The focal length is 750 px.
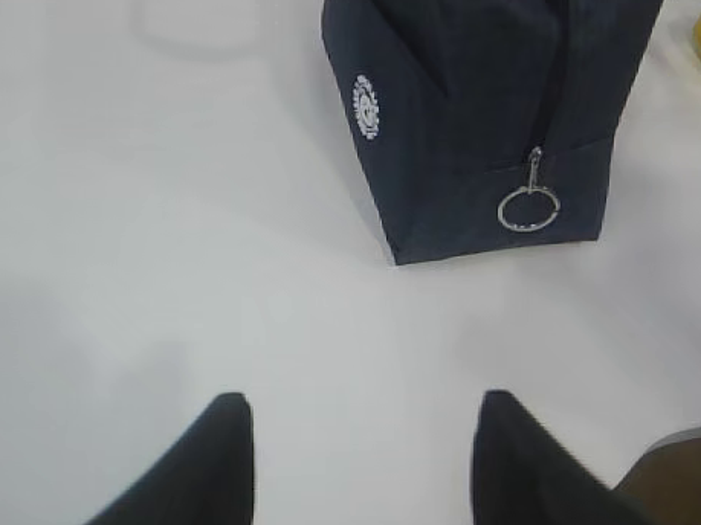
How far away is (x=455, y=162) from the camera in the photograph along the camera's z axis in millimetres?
354

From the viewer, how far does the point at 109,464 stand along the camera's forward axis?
0.369 metres

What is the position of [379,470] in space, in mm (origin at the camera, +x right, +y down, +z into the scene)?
(14, 102, 369)

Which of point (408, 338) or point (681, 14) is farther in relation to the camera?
point (681, 14)

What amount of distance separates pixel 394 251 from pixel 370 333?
0.051 meters

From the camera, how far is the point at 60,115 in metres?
0.502

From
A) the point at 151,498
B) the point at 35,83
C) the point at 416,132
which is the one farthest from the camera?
the point at 35,83

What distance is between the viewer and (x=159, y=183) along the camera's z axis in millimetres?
470

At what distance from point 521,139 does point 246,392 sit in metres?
0.188

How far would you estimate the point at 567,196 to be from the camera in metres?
0.390

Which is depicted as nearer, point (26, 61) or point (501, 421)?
point (501, 421)

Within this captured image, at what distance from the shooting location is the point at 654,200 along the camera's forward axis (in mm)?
467

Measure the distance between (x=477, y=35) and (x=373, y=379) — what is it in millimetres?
183

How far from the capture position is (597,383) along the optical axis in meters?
0.396

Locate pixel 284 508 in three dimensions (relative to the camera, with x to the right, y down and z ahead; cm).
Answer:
(-3.1, 11.6, 35.8)

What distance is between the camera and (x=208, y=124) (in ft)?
1.638

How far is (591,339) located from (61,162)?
339mm

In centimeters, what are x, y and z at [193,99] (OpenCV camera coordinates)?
(-10.8, -11.1, 51.2)

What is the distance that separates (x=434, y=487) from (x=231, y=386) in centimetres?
11.5

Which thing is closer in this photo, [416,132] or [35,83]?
[416,132]

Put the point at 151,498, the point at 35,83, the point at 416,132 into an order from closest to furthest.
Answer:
the point at 151,498
the point at 416,132
the point at 35,83

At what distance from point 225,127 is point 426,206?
0.590 ft

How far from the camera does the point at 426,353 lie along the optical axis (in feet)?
1.330
